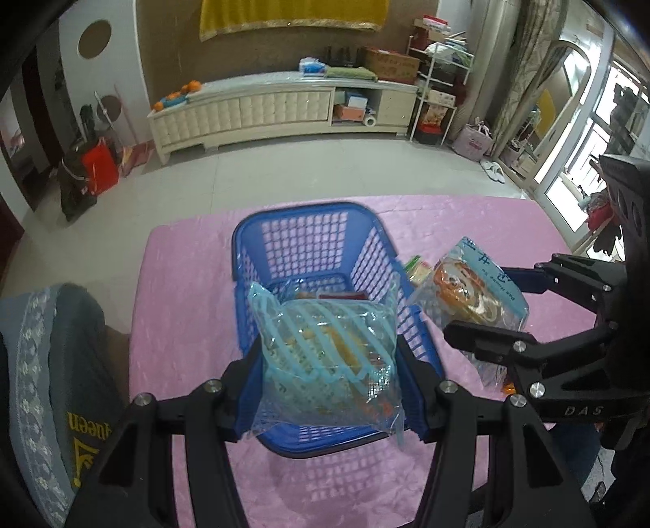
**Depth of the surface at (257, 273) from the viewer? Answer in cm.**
32.8 cm.

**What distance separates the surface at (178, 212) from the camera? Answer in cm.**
103.7 cm.

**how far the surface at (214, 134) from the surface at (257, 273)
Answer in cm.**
136.6 cm.

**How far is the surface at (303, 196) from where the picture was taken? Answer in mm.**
1140 mm.

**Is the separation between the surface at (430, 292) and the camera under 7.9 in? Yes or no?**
Yes.

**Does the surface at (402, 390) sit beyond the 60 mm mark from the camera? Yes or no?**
Yes.

